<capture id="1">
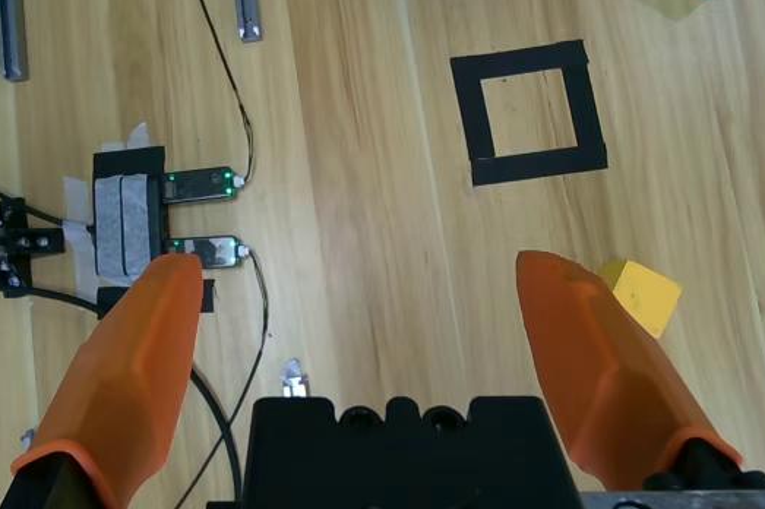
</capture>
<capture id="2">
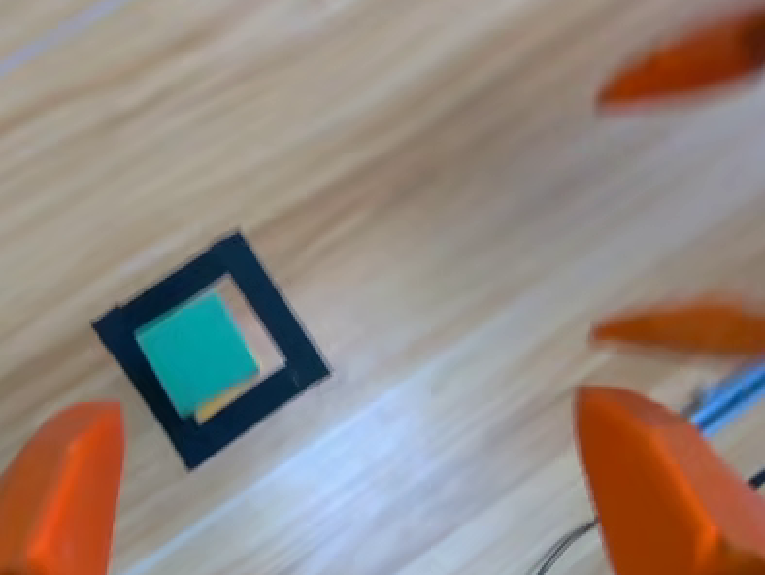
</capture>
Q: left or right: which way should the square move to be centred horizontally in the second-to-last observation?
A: left
